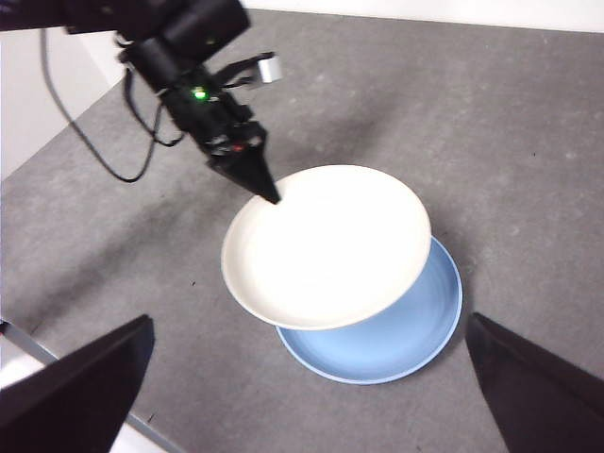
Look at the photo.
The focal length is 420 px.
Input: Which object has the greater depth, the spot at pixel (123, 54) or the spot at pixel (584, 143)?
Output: the spot at pixel (584, 143)
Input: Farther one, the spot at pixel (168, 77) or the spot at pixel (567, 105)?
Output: the spot at pixel (567, 105)
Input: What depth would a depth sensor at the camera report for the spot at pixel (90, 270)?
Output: 22.9 in
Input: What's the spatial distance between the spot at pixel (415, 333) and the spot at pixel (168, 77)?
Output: 13.1 in
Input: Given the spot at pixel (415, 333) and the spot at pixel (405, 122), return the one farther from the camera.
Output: the spot at pixel (405, 122)
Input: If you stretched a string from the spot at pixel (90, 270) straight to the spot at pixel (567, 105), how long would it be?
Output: 27.1 in
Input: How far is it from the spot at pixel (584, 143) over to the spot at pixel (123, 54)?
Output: 21.1 in
